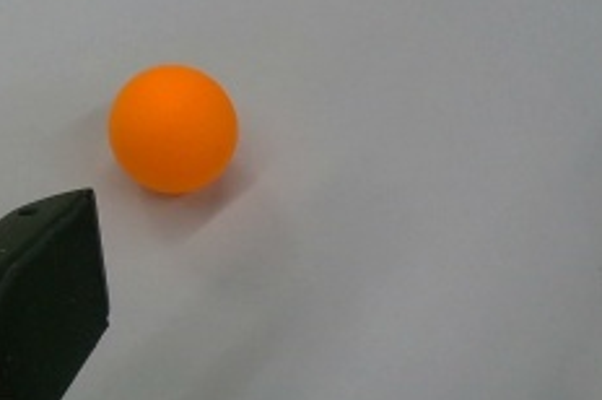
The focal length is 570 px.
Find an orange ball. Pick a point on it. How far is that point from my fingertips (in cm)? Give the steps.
Where the fingertips would meet: at (362, 240), depth ≈ 11.4 cm
Orange ball: at (175, 118), depth ≈ 16.6 cm
Ahead = object depth − fingertip depth = 16.6 − 11.4 = 5.2 cm
Right of the fingertips ≈ -5.1 cm
Down from the fingertips ≈ -3.3 cm
Distance = √(ahead² + right² + down²) = √(5.2² + (-5.1)² + (-3.3)²) = 8.0 cm
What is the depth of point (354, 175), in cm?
20.8
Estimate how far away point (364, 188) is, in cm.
20.6
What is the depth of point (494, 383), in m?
0.176
